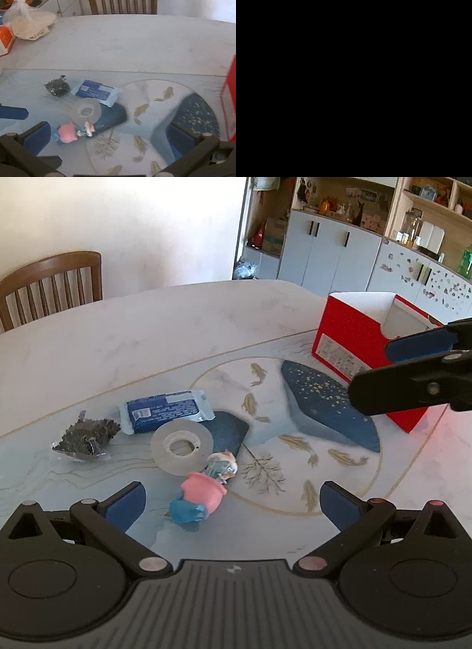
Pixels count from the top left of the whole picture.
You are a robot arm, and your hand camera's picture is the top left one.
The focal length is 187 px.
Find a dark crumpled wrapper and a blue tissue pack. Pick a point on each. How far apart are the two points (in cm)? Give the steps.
Dark crumpled wrapper: at (58, 86), depth ≈ 37.9 cm
Blue tissue pack: at (97, 91), depth ≈ 36.9 cm
Offset in the image plane ≈ 8.5 cm
Depth offset = 37.9 - 36.9 = 1.0 cm
Straight-line distance = √(offset in the image plane² + depth offset²) = √(8.5² + 1.0²) = 8.6 cm
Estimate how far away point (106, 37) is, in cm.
53.8
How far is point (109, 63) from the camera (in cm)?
45.0
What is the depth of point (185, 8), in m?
1.126
